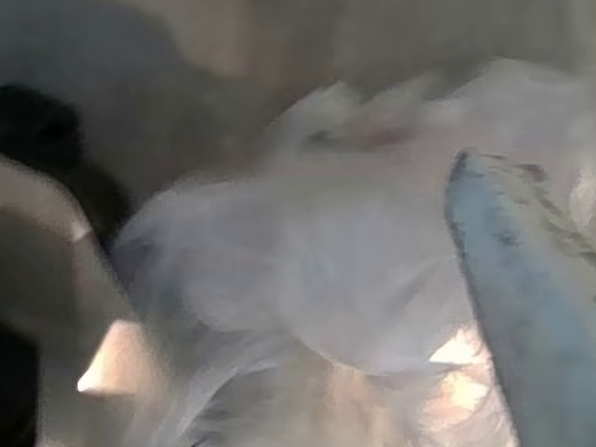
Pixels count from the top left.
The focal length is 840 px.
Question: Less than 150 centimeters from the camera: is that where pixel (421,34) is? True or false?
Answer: True

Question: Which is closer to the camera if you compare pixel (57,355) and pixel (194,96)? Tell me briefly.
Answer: Going with pixel (57,355).

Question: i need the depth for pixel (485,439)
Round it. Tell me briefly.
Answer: Looks like 70 centimeters.

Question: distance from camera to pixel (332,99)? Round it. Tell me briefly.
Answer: Roughly 67 centimeters from the viewpoint.

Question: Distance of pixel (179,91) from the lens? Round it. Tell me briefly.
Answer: Approximately 71 centimeters.

